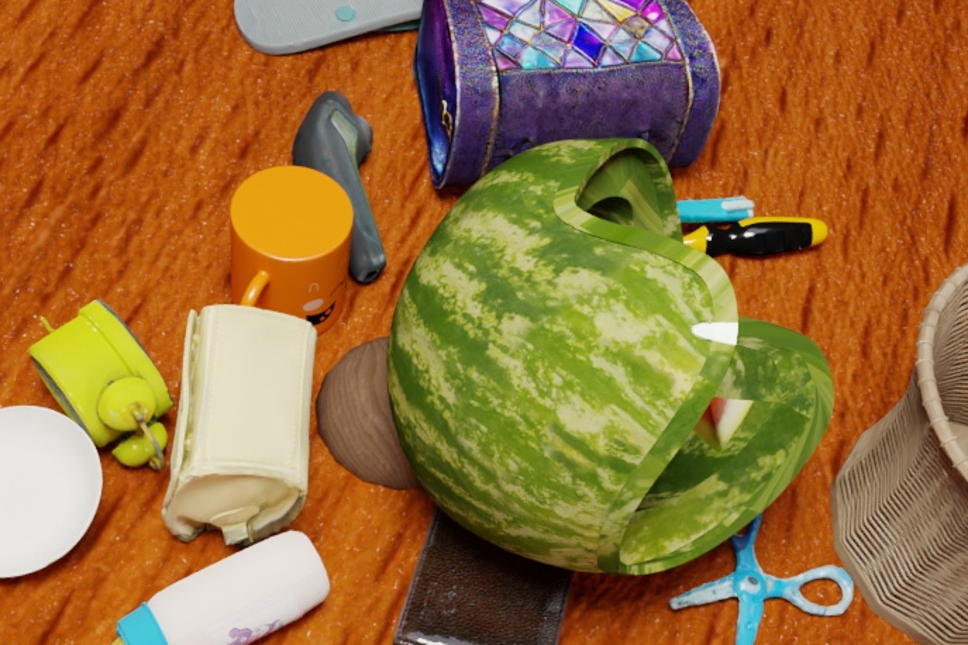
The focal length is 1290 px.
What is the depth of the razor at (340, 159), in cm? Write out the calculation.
Opposite edges: (335, 91), (357, 282)
Real size parallel to the image plane ≈ 14.1 cm
Apparent size = √((357 − 335)² + (282 − 91)²) = 192 px
Depth = focal length × real size ÷ apparent size = 1290 × 14.1 ÷ 192 = 94.7 cm
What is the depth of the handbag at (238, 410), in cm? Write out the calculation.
Opposite edges: (261, 308), (229, 546)
Real size parallel to the image plane ≈ 14.5 cm
Apparent size = √((261 − 229)² + (546 − 308)²) = 240 px
Depth = focal length × real size ÷ apparent size = 1290 × 14.5 ÷ 240 = 77.9 cm
